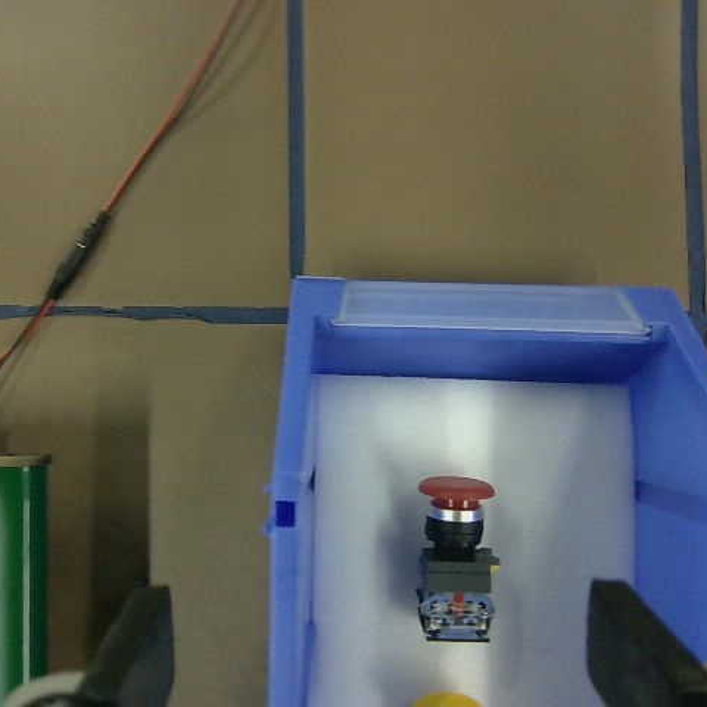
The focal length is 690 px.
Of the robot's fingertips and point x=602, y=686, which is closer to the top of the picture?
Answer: the robot's fingertips
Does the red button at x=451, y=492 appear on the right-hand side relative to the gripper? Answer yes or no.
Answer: yes
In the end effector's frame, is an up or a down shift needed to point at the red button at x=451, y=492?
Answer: down
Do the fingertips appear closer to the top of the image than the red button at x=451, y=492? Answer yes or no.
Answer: no
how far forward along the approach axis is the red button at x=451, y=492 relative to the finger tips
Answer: 18.1 cm
